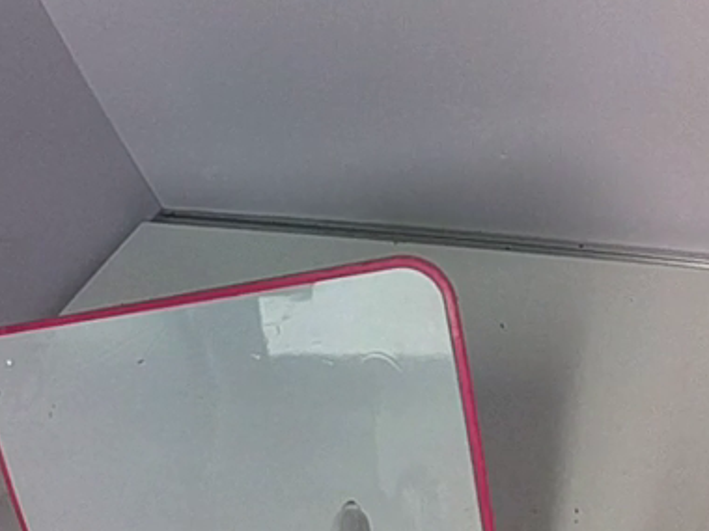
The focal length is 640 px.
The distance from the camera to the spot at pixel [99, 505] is three hundred eighty-seven millimetres.
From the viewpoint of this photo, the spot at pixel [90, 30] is eight hundred four millimetres away.
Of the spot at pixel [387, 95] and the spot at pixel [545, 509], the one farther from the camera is the spot at pixel [387, 95].
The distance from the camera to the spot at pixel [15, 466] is four hundred eight millimetres.
